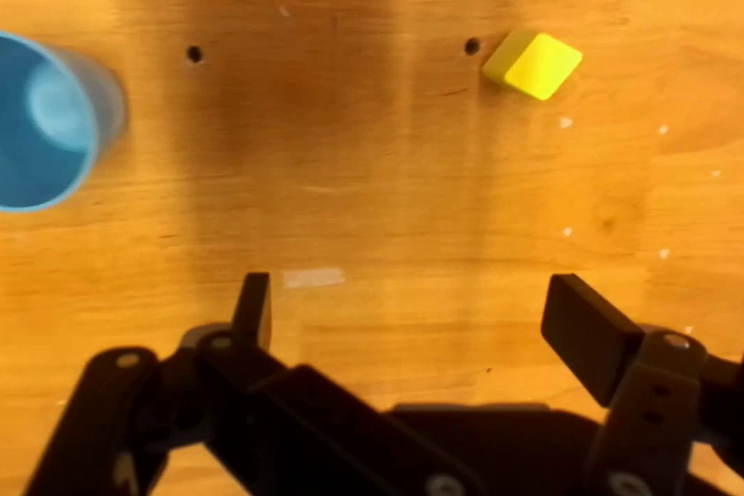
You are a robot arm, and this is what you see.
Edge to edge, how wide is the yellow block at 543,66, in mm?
Just about 40 mm.
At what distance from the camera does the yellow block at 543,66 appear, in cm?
About 26.7 cm from the camera.
